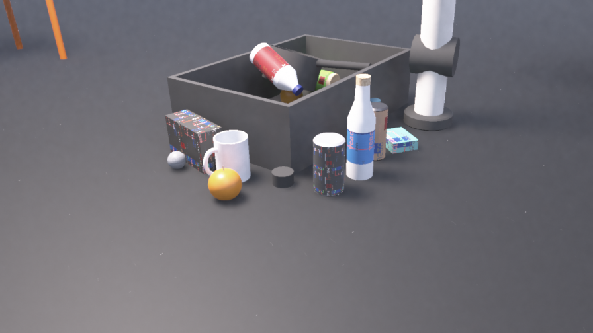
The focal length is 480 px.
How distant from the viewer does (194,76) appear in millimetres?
1296

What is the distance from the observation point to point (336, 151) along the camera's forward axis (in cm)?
96.8

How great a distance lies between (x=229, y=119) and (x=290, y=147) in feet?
0.605

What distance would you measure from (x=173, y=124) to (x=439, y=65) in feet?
2.266

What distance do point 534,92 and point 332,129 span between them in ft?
2.651

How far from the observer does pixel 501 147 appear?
1.210 metres

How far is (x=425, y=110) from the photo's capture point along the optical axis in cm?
131.5

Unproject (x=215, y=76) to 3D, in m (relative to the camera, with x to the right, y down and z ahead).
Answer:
(-0.229, -0.253, 1.357)

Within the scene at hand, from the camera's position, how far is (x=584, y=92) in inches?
61.46

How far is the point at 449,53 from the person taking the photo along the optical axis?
1.218m

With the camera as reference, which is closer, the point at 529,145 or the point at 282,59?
the point at 529,145

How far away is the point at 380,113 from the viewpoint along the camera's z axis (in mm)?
1100

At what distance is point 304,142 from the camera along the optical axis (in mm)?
1103

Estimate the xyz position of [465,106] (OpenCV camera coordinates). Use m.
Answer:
(0.519, -0.184, 1.475)

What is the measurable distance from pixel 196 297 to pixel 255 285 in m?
0.094

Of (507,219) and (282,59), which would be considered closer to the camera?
(507,219)

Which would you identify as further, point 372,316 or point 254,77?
point 254,77

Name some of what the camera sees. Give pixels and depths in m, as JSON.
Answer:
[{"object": "bottle", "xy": [275, 69], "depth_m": 1.315}, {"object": "can", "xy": [329, 164], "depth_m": 0.979}, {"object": "ball", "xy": [177, 160], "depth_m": 1.122}, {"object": "mug", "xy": [230, 153], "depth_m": 1.042}]
